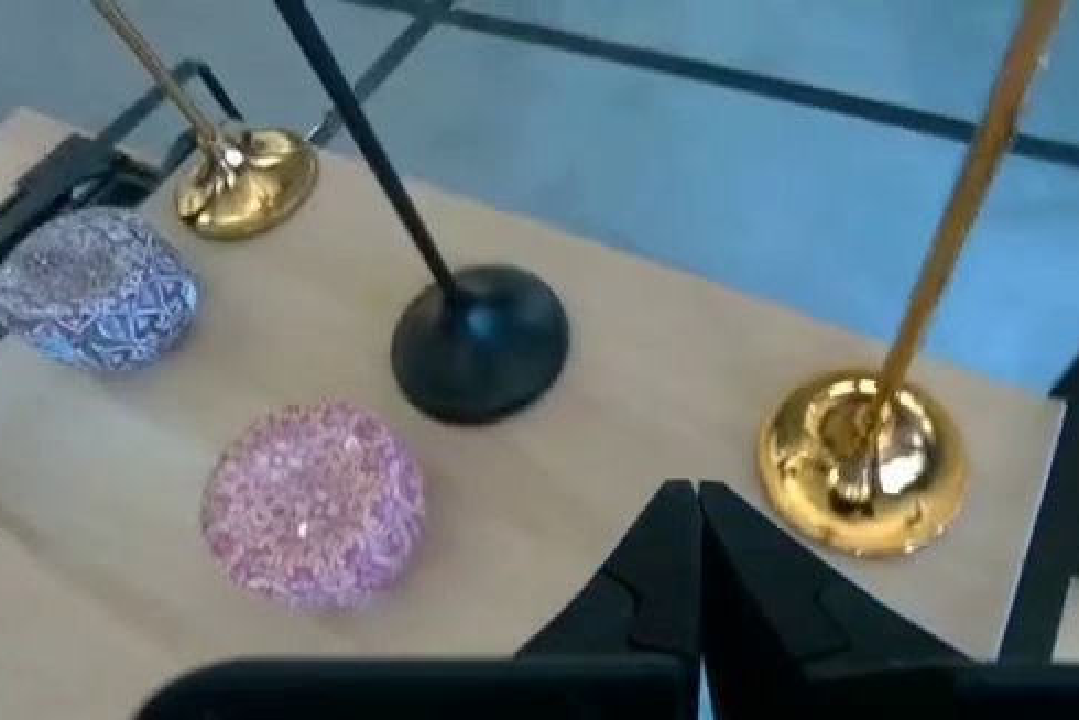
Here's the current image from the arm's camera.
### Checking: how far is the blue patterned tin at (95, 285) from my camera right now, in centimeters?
Roughly 26.2 cm.

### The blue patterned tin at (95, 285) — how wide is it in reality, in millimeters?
Roughly 65 mm.

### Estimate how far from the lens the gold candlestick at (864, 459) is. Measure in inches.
Roughly 8.8 in.

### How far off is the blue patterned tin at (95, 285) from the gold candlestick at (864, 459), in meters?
Roughly 0.280 m.

